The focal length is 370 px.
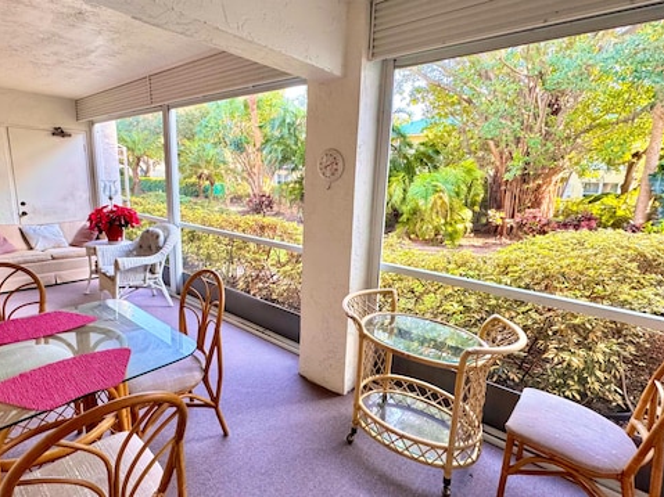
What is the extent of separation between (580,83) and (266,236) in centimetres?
244

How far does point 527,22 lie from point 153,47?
8.77 ft

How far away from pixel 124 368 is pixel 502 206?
1926 mm

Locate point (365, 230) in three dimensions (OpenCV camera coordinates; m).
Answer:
(0.19, -0.11, 2.28)

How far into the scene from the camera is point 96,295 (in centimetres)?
397

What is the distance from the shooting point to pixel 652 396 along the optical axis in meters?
1.50

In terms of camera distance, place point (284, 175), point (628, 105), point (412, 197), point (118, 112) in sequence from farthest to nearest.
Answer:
1. point (118, 112)
2. point (284, 175)
3. point (412, 197)
4. point (628, 105)

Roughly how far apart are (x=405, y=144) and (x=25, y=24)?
2688mm

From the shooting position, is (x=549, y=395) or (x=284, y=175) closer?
(x=549, y=395)

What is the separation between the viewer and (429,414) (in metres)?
2.02

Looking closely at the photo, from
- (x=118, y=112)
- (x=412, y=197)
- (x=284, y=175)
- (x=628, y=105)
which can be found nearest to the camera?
(x=628, y=105)

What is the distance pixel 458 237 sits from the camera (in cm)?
218

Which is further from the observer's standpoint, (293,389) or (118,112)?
(118,112)

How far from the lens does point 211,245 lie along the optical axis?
13.0ft

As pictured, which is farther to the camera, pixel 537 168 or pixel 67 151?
pixel 67 151

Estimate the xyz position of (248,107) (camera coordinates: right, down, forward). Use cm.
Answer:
(-78, -130, 335)

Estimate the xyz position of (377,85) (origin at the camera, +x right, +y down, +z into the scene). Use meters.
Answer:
(0.25, -0.94, 2.14)

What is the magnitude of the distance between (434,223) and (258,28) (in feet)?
4.59

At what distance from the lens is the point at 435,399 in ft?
7.23

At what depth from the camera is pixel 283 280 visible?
3330 millimetres

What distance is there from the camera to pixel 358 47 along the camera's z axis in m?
2.03

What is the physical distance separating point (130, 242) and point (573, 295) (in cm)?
397

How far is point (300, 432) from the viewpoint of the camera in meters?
2.03
